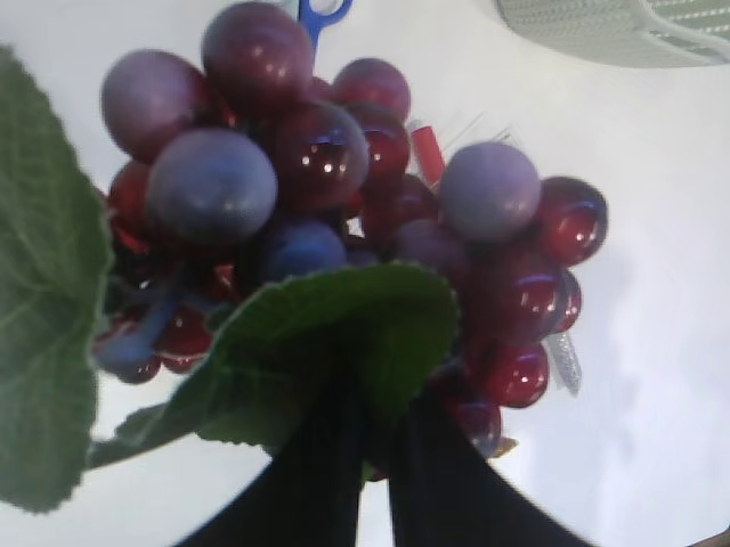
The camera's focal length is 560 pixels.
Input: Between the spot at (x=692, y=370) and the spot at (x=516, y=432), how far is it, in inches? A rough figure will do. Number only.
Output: 8
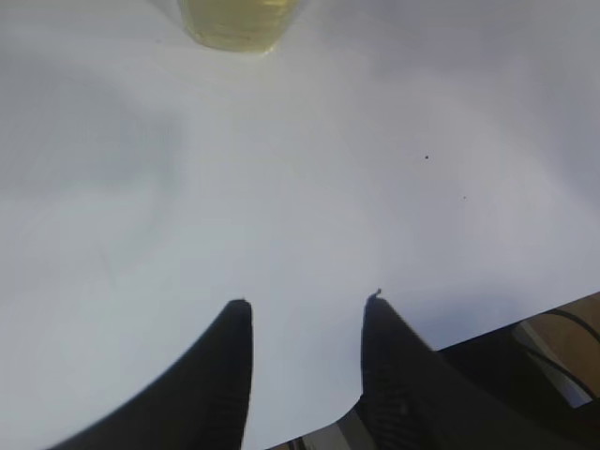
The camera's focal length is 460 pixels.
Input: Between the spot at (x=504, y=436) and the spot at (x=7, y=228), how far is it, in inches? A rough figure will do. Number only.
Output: 12
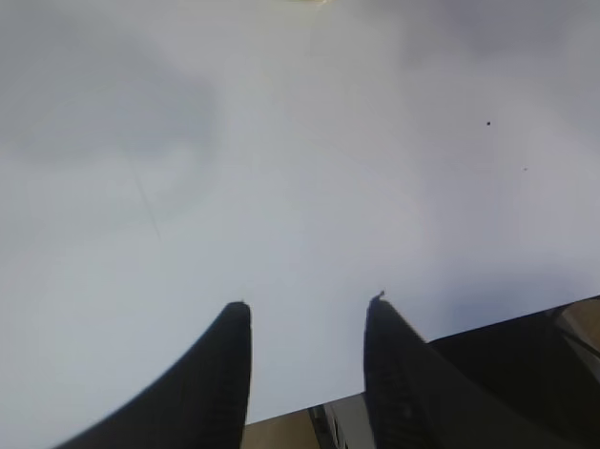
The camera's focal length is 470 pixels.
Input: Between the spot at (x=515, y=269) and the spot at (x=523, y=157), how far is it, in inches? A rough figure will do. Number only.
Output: 3
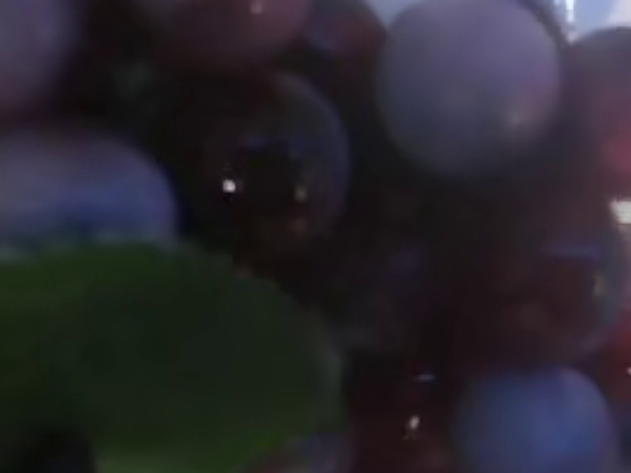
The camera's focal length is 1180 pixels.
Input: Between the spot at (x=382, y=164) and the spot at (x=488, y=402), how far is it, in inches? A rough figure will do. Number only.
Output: 1
